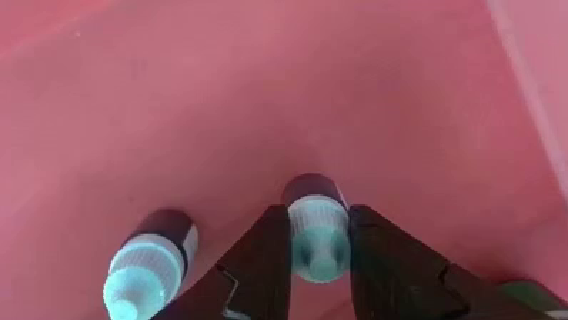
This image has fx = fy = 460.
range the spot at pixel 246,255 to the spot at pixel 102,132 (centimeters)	8.3
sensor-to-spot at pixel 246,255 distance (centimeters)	7.9
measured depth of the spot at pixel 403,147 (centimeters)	14.8
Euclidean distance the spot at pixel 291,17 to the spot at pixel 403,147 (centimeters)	5.3
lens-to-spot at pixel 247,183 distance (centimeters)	14.7
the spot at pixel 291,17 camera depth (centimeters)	14.0
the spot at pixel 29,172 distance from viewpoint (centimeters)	14.2
